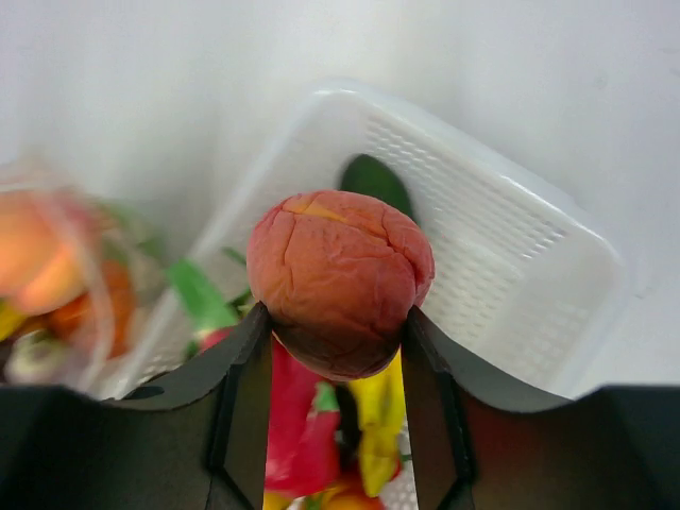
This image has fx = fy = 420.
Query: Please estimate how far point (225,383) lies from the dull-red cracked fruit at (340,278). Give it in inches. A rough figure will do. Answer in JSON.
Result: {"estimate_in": 2}
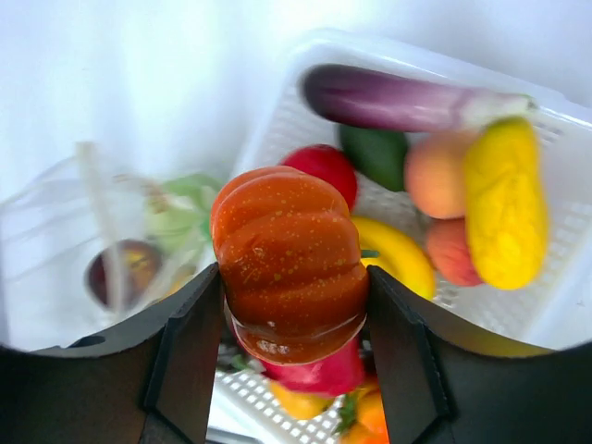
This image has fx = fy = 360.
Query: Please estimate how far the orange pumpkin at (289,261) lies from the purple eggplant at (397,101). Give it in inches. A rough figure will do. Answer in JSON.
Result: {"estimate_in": 7}
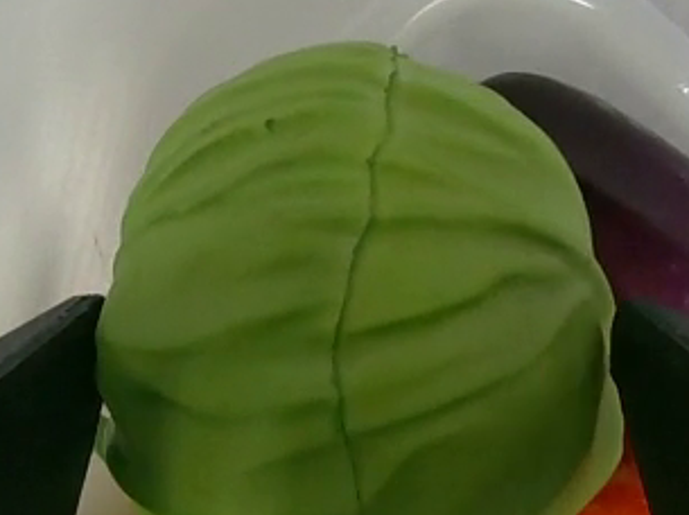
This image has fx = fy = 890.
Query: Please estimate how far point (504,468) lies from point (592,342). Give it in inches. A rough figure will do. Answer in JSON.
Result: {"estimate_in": 1}
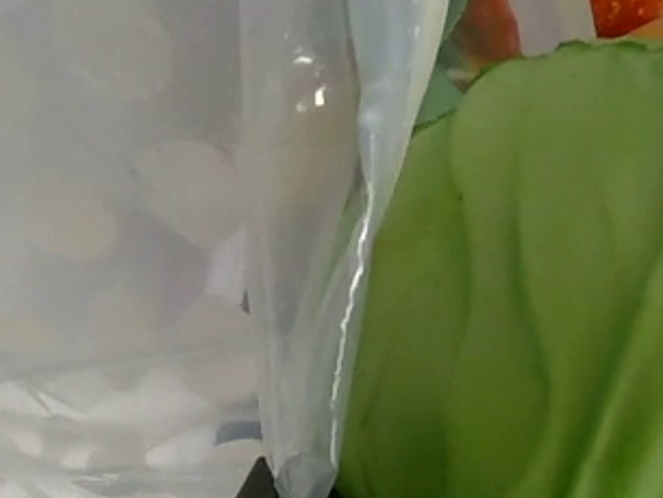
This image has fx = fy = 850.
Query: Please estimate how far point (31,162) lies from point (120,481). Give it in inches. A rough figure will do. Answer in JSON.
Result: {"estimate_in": 5}
